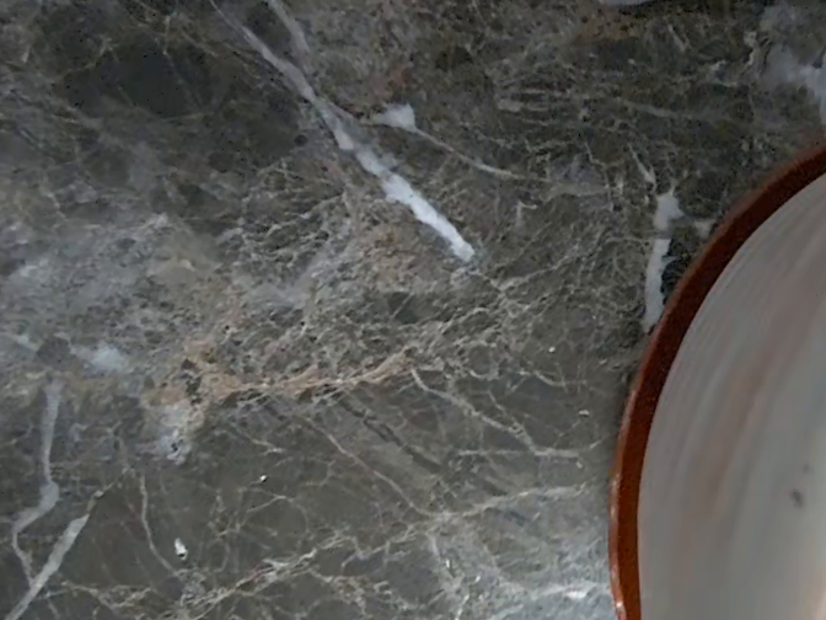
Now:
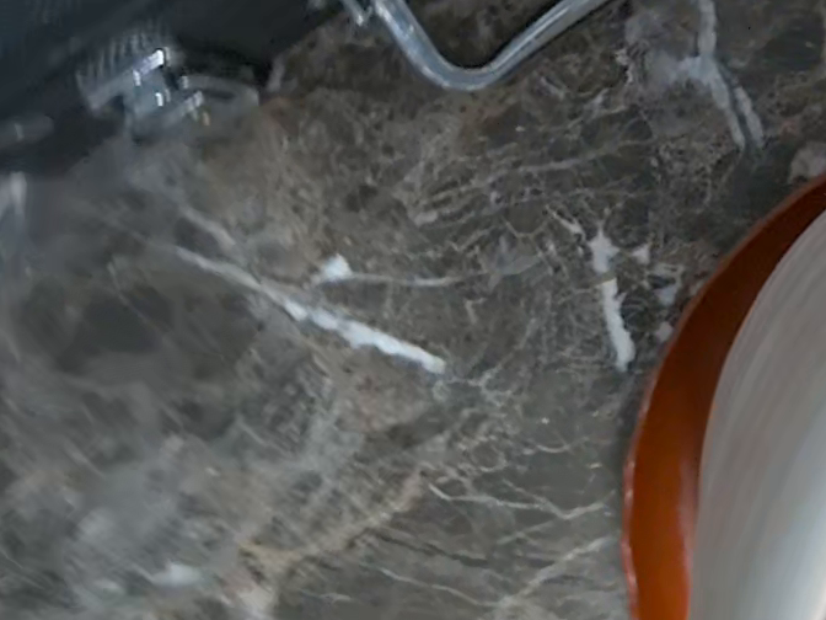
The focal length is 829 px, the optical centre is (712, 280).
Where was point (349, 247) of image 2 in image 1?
[422, 102]
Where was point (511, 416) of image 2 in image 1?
[520, 331]
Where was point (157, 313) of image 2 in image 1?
[197, 82]
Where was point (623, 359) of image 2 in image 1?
[649, 320]
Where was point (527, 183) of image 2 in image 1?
[620, 115]
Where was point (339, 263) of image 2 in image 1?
[406, 113]
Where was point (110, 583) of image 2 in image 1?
[24, 338]
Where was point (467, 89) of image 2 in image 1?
[600, 1]
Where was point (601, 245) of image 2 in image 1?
[668, 203]
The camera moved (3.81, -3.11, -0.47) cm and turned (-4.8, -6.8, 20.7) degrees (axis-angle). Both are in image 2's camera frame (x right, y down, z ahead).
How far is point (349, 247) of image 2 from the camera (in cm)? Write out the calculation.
In image 1: (422, 102)
Lens distortion: small, but non-square pixels can throw off triangulation
Estimated depth ≈ 24.7 cm
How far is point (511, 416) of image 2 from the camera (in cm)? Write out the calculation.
In image 1: (520, 331)
Lens distortion: small, but non-square pixels can throw off triangulation
Estimated depth ≈ 25.1 cm
